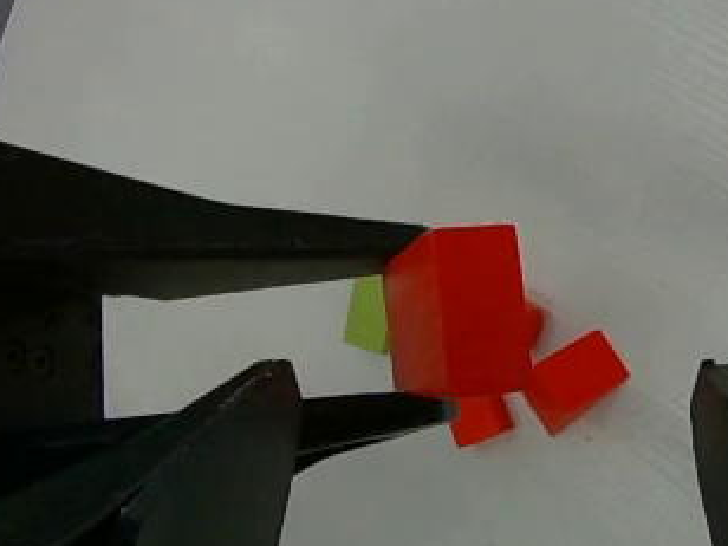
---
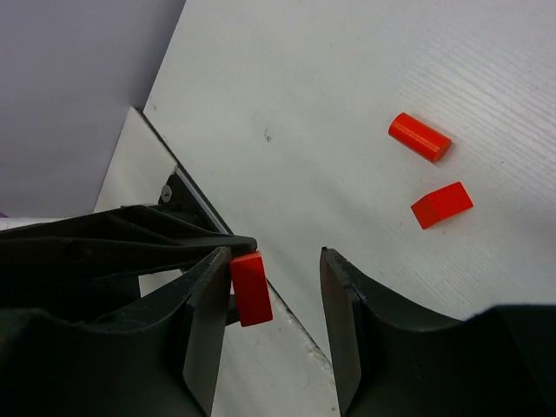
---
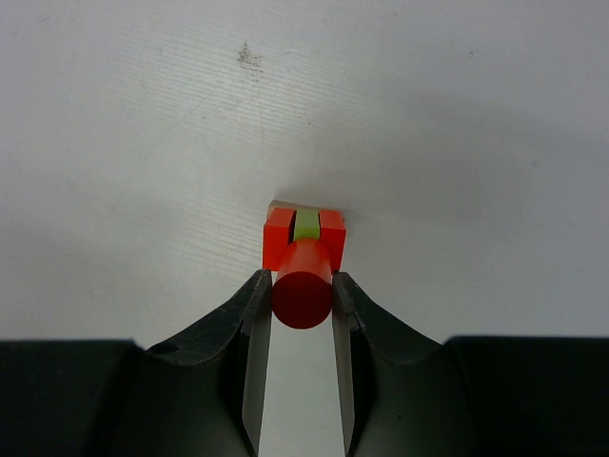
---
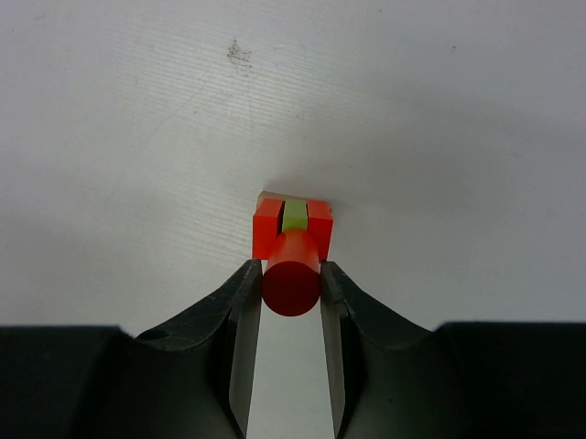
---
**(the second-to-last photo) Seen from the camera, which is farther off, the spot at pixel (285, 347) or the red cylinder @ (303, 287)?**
The farther one is the spot at pixel (285, 347).

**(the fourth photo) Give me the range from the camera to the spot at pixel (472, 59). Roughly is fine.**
The spot at pixel (472, 59) sits about 0.23 m away.

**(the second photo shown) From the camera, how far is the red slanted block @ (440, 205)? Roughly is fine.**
Roughly 0.29 m from the viewpoint.

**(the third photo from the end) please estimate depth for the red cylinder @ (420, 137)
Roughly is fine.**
Estimated at 0.30 m.

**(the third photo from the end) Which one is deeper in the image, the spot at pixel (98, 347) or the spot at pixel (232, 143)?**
The spot at pixel (232, 143), I'd say.

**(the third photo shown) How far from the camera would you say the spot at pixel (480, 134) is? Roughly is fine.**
0.25 m from the camera.

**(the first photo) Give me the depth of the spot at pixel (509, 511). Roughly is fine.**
Roughly 0.42 m.

